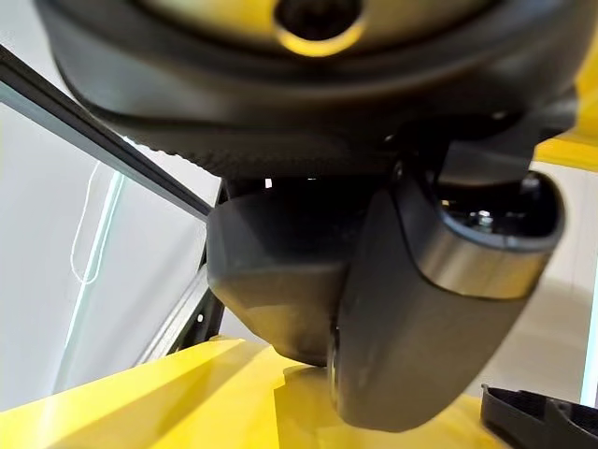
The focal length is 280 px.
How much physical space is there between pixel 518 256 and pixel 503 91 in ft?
0.096

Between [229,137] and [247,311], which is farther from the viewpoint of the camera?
[247,311]

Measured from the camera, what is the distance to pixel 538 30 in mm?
43

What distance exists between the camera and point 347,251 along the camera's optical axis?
76 millimetres

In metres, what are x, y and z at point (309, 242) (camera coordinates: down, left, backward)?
(0.002, 0.001, -0.080)

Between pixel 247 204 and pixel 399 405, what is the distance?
0.249 feet

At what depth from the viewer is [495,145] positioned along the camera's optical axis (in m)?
0.055

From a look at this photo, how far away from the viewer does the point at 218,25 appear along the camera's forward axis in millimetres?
42

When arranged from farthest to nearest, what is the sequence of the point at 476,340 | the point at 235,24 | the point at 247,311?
the point at 247,311, the point at 476,340, the point at 235,24

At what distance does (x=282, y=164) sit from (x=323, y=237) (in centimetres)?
2.3

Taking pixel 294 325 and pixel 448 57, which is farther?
pixel 294 325

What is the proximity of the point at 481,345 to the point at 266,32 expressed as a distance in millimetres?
76

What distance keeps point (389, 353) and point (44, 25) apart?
0.310 feet

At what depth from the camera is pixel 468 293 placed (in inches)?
2.23

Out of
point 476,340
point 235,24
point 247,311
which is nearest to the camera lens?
point 235,24

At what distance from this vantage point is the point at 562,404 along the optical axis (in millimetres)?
181

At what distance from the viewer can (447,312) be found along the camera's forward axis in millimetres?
60

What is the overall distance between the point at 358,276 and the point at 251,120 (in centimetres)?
4.4

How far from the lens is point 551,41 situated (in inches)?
1.73

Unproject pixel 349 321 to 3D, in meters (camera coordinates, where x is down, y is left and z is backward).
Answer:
(0.024, -0.011, -0.079)

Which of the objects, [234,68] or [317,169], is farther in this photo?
[317,169]

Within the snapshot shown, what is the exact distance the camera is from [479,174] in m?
0.057

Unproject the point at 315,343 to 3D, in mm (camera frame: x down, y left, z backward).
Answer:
(40, -1, -107)
